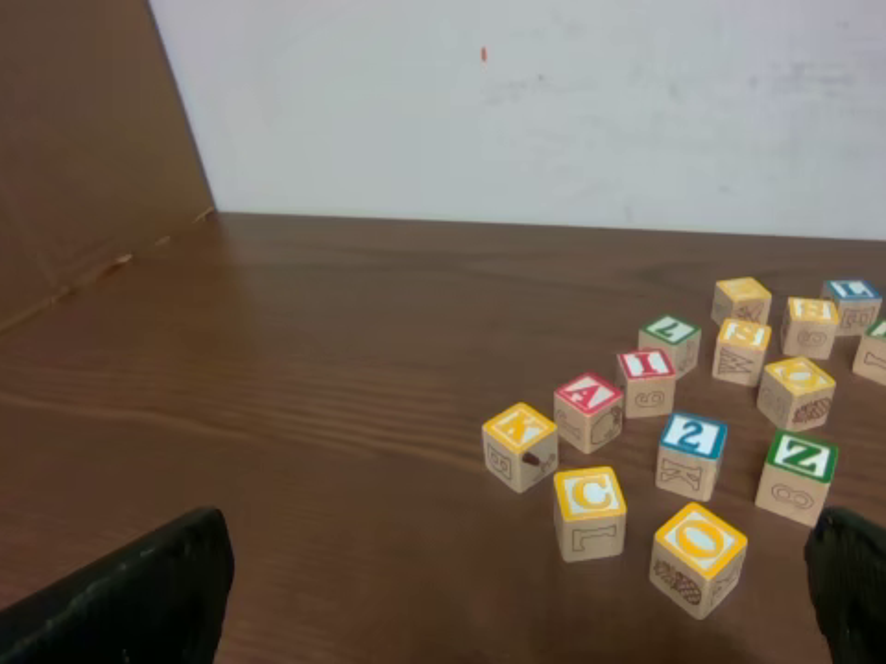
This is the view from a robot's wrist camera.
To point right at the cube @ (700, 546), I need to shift 7.9cm right and 12.0cm down.
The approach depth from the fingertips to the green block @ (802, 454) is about 16.6cm.
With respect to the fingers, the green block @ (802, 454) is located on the right.
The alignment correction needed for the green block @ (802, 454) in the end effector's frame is 14.2cm right and 11.1cm down.
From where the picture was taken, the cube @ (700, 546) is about 25.2cm away.
